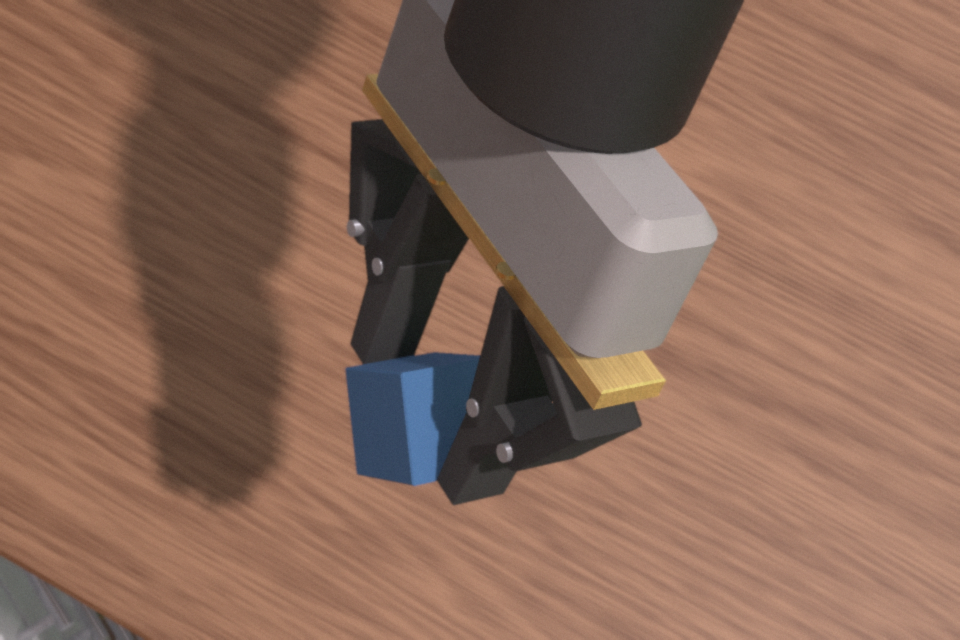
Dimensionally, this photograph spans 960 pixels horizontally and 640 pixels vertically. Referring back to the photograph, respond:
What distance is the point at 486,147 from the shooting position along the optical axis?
390 millimetres

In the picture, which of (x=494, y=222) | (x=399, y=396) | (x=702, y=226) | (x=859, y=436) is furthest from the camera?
(x=859, y=436)

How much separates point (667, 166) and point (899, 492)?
357mm

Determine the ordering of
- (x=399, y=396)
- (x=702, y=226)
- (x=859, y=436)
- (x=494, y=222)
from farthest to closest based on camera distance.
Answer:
(x=859, y=436) → (x=399, y=396) → (x=494, y=222) → (x=702, y=226)

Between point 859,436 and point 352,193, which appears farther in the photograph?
point 859,436

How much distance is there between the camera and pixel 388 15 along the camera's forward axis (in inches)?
29.22

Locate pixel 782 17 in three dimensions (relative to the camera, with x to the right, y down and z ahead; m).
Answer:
(0.131, -0.131, 0.742)

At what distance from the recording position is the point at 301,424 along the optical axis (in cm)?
69.6

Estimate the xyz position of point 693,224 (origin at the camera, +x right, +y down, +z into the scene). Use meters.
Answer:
(0.045, -0.020, 0.362)

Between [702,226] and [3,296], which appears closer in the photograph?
[702,226]

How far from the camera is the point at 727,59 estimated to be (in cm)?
73.7

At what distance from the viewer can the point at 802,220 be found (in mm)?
719

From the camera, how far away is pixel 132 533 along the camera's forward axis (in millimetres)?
685

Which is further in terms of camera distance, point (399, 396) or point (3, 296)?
point (3, 296)

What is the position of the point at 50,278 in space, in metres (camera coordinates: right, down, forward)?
(-0.178, -0.017, 0.712)

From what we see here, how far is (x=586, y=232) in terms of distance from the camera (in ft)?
1.193

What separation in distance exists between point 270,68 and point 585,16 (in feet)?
1.349

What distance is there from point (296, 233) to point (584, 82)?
378mm

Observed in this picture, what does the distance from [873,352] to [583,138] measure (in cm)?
37.4

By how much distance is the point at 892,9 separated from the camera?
0.743 m

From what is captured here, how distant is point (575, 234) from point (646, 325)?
1.04 inches

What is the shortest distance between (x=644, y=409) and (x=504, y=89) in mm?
355

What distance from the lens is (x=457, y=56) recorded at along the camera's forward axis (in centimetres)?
36.8
